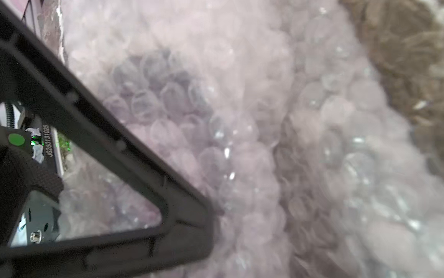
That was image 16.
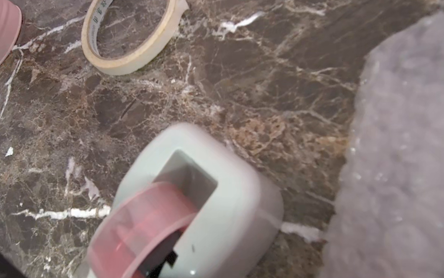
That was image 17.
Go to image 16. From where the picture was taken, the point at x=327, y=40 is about 112 millimetres away.
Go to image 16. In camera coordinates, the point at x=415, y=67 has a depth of 95 millimetres.
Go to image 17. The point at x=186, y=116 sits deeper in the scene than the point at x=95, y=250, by 80 millimetres.
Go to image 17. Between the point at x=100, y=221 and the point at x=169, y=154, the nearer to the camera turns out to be the point at x=169, y=154.
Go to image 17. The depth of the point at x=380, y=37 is 144 millimetres.
